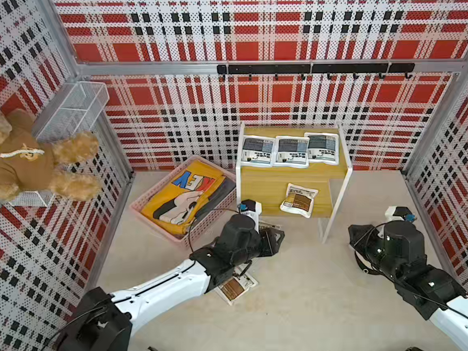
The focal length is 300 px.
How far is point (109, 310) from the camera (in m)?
0.46
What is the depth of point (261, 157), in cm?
79.6
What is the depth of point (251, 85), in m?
0.99
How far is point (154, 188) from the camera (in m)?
1.09
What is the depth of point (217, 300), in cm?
89.2
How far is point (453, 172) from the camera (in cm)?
101.2
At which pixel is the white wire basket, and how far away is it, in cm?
(79, 105), 90.0 cm
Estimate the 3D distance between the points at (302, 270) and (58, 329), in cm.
73.3
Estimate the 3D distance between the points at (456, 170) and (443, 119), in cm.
19.1
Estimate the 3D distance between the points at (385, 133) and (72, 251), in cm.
116.4
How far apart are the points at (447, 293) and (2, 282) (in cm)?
90.5
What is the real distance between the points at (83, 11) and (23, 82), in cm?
26.1
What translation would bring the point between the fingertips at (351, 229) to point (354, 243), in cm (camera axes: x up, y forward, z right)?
-2.1, -11.0, -2.9
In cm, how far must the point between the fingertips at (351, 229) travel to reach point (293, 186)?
26.0
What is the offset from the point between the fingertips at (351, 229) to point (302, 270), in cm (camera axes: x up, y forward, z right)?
-15.4, 19.5, -9.8
